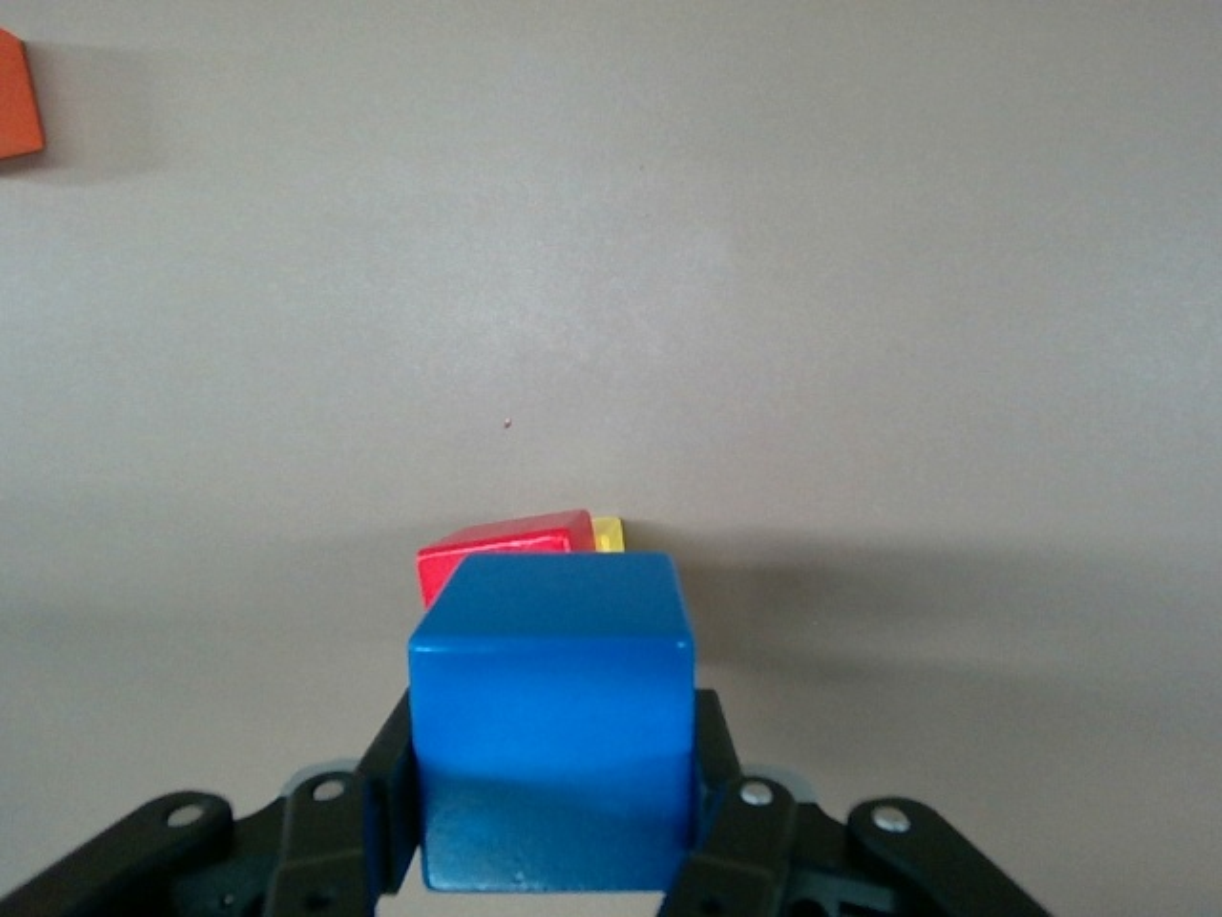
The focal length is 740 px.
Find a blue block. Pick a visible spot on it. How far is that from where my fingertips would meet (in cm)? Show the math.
Where the fingertips would meet: at (567, 730), depth ≈ 16.4 cm
Blue block: at (548, 660), depth ≈ 12.5 cm
Forward = object depth − fingertip depth = 12.5 − 16.4 = -3.9 cm
Right of the fingertips ≈ -0.1 cm
Down from the fingertips ≈ -2.6 cm
Total distance = √(forward² + right² + down²) = √((-3.9)² + (-0.1)² + (-2.6)²) = 4.7 cm
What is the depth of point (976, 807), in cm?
31.2
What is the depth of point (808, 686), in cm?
31.5
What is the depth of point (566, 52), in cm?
30.7
